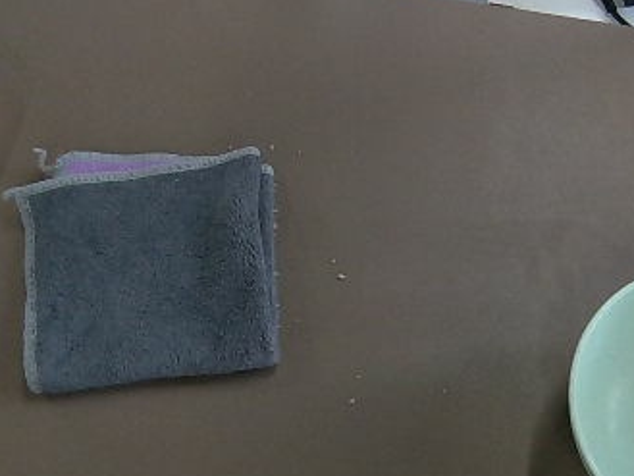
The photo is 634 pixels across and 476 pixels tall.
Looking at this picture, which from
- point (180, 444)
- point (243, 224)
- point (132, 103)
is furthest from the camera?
point (132, 103)

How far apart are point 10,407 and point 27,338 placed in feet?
0.115

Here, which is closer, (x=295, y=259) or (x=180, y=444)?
(x=180, y=444)

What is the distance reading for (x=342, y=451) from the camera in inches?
17.09

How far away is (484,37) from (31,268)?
28.5 cm

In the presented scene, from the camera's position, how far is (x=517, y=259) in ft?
1.543

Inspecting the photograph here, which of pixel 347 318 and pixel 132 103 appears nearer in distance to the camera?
pixel 347 318

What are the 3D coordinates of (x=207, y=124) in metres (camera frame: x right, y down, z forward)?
(-0.061, -0.064, 0.518)

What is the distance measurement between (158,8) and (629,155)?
290 millimetres

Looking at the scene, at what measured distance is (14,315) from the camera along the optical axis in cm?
47.7

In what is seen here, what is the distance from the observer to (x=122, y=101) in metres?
0.528

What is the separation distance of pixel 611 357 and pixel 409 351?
10.2 cm

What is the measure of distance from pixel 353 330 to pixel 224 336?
0.065 m

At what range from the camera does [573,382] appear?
380 millimetres

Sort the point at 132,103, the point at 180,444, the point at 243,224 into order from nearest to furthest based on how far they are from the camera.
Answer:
the point at 180,444 < the point at 243,224 < the point at 132,103

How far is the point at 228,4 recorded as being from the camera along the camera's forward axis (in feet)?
1.812

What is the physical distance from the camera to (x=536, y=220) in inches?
18.86

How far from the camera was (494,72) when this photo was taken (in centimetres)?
52.1

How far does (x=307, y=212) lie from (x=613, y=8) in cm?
32.3

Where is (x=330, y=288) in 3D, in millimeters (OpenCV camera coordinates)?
(7, 26, 471)

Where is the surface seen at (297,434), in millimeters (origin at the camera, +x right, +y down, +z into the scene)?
(-9, 97, 439)

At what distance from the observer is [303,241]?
483mm
